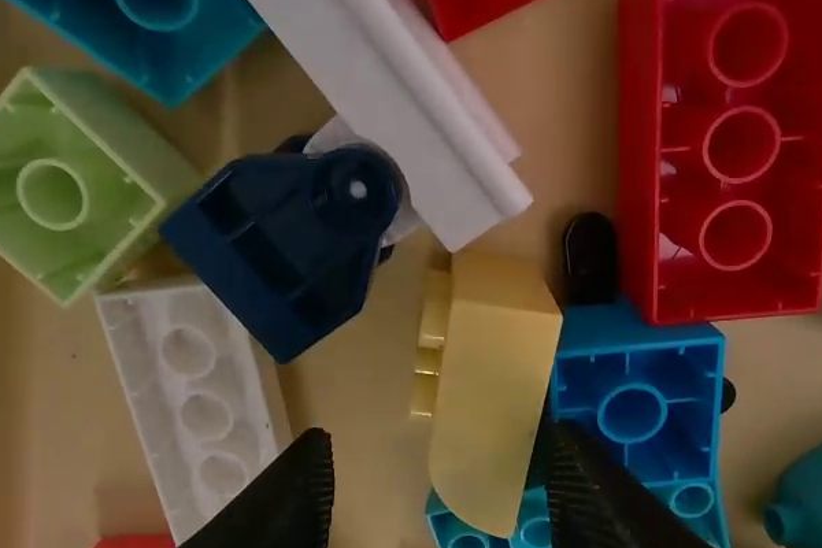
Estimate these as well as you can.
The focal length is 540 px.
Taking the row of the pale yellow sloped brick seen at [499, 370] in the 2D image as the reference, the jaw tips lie below it.
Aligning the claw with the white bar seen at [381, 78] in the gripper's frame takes 0.8 cm left and 6.2 cm up.
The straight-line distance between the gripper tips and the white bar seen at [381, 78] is 6.4 cm.
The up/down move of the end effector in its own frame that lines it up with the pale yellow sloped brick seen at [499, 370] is 1.0 cm up.
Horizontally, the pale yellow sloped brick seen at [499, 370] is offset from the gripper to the right.
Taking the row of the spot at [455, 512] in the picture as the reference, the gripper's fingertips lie above it.
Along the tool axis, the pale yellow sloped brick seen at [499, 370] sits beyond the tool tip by 1.1 cm.
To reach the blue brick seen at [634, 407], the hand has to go right.
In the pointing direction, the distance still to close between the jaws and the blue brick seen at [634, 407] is 1.7 cm.
